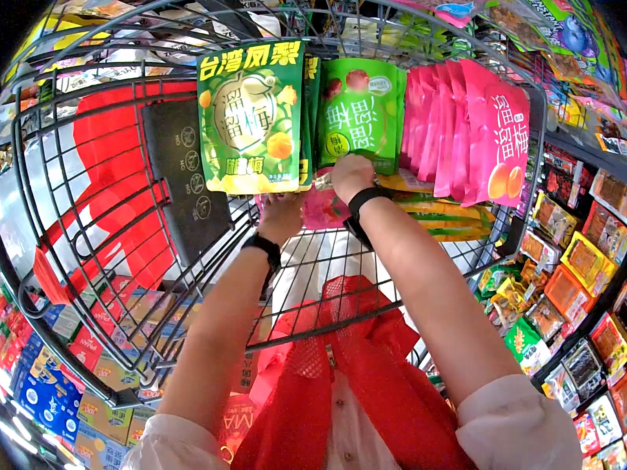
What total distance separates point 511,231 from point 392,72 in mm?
412

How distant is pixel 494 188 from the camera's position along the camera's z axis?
29.1 centimetres

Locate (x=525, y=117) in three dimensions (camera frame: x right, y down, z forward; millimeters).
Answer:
(357, -214, 253)

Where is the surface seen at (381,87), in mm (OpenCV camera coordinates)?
(130, -294, 400)

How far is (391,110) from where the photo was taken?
42.2 centimetres

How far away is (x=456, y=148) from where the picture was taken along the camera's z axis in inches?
12.39

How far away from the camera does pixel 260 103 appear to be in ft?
0.99

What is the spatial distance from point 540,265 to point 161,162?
1401 millimetres

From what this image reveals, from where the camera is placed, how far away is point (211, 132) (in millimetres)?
337

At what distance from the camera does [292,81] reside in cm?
29.4

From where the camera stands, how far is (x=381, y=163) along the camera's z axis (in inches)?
18.64

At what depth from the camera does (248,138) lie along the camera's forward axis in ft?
1.05

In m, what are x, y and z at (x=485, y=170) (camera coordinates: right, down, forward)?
(0.252, -0.101, 0.283)

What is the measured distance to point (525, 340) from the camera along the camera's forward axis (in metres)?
0.77

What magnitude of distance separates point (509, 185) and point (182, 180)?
1.698 feet

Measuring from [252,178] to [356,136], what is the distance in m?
0.23

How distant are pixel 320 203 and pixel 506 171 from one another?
1.260ft

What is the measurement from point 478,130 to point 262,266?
37.3 centimetres
